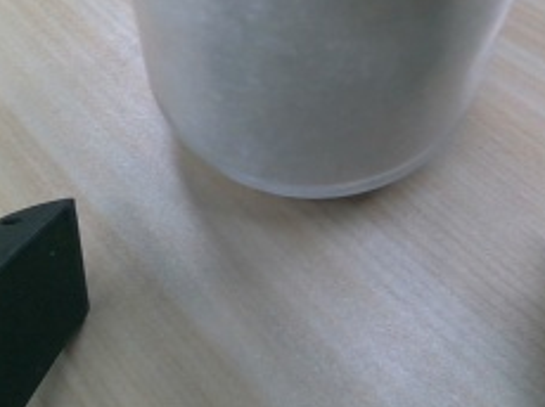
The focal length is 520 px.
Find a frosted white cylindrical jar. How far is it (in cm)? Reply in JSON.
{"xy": [318, 5], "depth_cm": 8.7}
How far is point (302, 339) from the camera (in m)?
0.127
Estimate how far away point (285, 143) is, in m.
0.120
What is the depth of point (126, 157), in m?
0.150
